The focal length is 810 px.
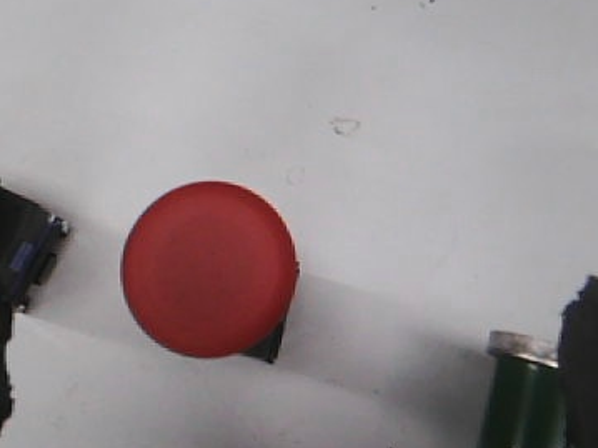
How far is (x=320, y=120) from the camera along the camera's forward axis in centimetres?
26.4

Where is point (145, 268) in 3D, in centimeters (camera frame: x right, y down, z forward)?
(-3.3, 1.0, 17.9)

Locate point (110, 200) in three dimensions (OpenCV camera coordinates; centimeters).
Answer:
(-5.9, -0.7, 25.7)

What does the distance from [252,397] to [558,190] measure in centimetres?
11.5

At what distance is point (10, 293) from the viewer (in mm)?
228

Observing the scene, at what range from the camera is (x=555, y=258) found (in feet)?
0.839

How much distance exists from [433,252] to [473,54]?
69 millimetres

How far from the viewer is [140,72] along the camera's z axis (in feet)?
0.872

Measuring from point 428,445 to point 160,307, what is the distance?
0.345 ft

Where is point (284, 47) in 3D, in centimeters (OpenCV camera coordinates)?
(-0.5, -5.9, 26.9)

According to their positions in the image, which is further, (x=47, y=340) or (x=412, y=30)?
(x=412, y=30)

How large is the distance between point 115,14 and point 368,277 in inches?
4.78

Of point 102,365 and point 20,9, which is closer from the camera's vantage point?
point 102,365

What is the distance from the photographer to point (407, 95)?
26.6cm

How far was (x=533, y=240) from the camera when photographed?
25.7 centimetres

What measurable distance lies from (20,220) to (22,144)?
0.170 ft

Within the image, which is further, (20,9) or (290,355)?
(20,9)

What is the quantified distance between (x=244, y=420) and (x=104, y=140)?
0.318ft

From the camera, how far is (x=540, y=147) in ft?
0.862

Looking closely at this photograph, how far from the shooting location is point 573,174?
26.1cm

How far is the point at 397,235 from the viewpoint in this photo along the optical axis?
256mm
